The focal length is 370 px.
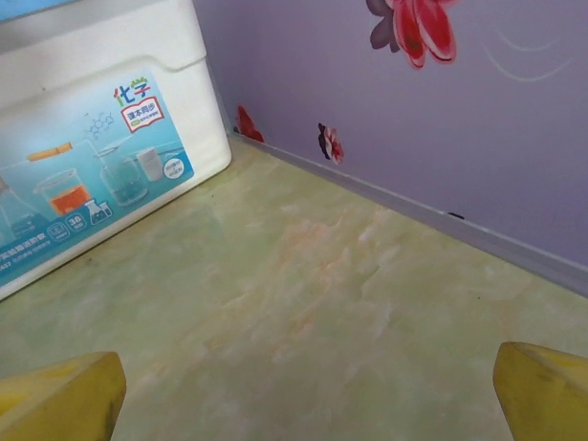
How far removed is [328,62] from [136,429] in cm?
30.8

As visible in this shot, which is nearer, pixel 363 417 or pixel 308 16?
pixel 363 417

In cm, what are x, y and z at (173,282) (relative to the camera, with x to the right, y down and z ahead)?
(-8.2, 4.2, 25.6)

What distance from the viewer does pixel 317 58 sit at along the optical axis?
13.52 inches

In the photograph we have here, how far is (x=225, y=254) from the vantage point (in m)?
0.267

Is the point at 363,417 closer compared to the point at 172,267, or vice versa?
the point at 363,417

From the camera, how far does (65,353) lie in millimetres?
228

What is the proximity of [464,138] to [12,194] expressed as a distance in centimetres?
31.7

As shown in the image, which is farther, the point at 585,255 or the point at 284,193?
the point at 284,193

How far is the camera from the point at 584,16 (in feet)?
0.581

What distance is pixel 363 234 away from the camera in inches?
9.78

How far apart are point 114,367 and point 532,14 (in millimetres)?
246

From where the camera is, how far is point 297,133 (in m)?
0.437

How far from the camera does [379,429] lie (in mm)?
152

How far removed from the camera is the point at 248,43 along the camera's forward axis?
1.377 feet

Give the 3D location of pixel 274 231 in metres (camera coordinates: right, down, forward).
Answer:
(-0.014, 0.008, 0.274)

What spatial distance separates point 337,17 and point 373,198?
0.151m
